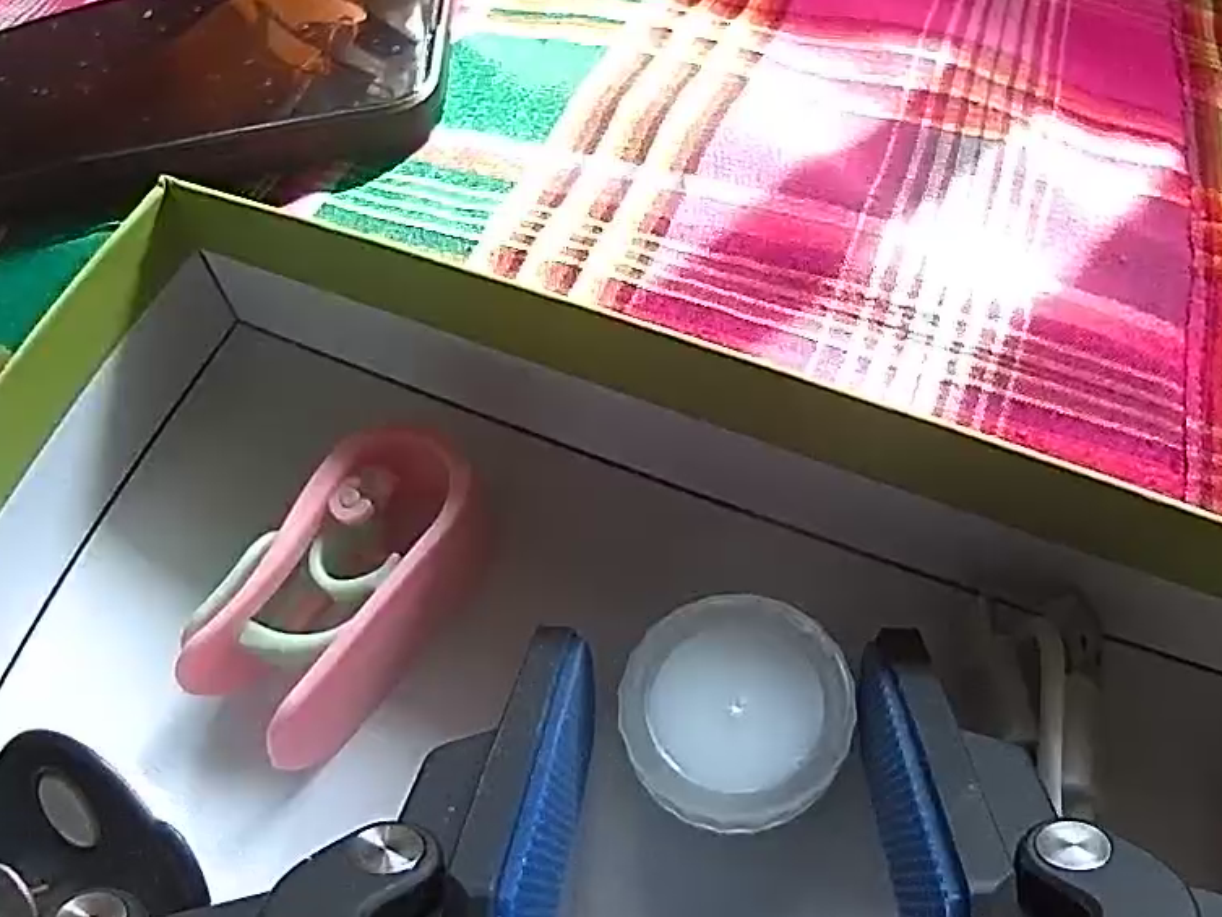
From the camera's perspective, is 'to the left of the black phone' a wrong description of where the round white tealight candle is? Yes.
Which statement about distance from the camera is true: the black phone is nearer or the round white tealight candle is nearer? The round white tealight candle is nearer.
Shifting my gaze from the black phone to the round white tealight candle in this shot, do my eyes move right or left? Right.
